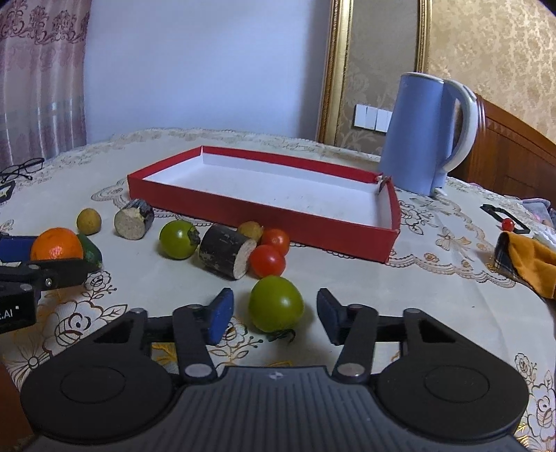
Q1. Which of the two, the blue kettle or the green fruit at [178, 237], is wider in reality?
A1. The blue kettle.

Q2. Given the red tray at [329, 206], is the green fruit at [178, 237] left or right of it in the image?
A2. Left.

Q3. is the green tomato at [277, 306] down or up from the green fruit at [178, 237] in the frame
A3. Down.

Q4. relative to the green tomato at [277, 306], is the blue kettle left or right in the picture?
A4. Right.

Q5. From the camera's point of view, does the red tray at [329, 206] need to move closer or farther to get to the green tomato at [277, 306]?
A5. Closer.

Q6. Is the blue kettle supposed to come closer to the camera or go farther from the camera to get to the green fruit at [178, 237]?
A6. Closer.

